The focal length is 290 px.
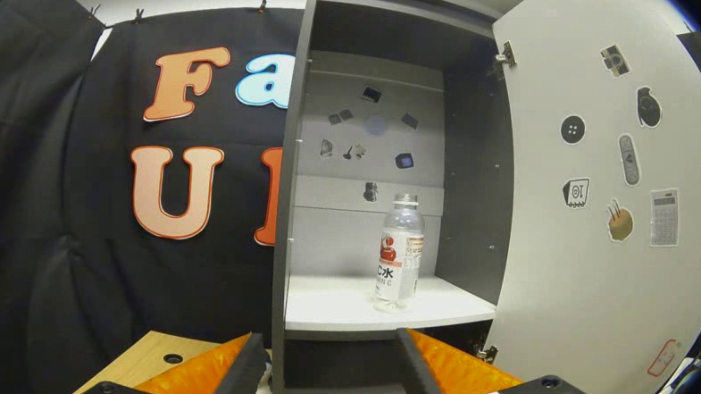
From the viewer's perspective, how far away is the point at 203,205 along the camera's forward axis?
71.5 cm

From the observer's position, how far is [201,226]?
28.05 inches

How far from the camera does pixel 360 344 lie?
23.42 inches

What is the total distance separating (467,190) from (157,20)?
1.247 m

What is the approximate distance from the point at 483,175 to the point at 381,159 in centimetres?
23.7

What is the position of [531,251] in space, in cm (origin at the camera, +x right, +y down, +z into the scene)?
(26.0, 8.4, 34.2)

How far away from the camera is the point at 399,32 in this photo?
1.598ft

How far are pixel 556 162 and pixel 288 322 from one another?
427 millimetres

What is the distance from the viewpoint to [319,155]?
623 mm

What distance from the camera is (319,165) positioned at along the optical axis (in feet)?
2.037

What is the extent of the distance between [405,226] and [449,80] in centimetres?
49.3

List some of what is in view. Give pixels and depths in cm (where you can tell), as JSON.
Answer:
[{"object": "cabinet door", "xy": [605, 185]}, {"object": "bottle", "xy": [399, 253], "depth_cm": 39.4}, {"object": "white shelf", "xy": [336, 306], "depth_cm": 39.5}]

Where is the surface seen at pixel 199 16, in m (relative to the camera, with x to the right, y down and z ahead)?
(-0.544, -0.789, 0.760)

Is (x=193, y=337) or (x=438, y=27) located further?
(x=193, y=337)

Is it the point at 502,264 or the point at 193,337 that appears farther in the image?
the point at 193,337

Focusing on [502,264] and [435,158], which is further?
[435,158]

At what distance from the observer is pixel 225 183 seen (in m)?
0.731

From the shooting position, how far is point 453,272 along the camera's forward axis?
1.846 ft
